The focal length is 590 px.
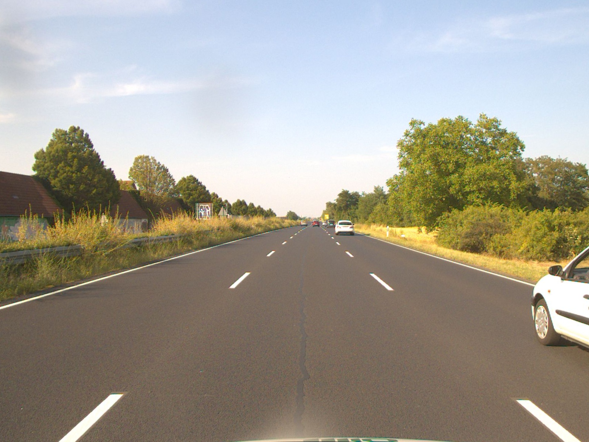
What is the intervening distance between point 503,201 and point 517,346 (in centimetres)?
3679

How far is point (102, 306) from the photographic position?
34.5 ft

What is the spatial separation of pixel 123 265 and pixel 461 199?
102ft

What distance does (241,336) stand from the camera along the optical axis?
7.74 m

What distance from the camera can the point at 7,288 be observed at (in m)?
12.1

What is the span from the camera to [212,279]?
1507cm

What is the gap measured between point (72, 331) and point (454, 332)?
5.20 meters

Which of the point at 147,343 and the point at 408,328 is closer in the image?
the point at 147,343

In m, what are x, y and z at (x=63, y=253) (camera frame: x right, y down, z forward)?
(-6.61, 0.87, 17.29)

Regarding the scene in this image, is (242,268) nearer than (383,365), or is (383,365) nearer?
(383,365)

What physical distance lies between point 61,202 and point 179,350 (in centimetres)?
6268

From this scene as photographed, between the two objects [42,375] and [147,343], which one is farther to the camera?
[147,343]

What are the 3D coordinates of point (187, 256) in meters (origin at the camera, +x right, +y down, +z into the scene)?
(-4.25, 1.36, 23.94)

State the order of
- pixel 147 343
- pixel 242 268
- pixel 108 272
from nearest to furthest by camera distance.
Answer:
pixel 147 343, pixel 108 272, pixel 242 268

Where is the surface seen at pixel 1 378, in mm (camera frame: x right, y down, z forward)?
(-2787, 1426, 5782)

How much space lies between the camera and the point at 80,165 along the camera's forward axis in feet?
209

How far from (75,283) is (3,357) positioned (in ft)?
25.2

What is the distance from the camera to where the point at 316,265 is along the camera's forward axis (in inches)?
761

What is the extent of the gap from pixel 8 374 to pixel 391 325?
4.92 m

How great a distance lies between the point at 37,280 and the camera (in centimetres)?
1306

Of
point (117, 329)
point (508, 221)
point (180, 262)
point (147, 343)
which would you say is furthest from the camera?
point (508, 221)

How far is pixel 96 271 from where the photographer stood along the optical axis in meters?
17.0

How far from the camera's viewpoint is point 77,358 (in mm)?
6519
